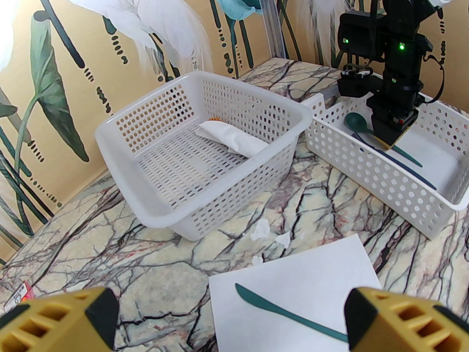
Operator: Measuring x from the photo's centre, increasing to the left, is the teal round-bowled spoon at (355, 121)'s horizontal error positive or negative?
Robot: negative
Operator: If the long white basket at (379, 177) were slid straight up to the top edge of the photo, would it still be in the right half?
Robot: yes
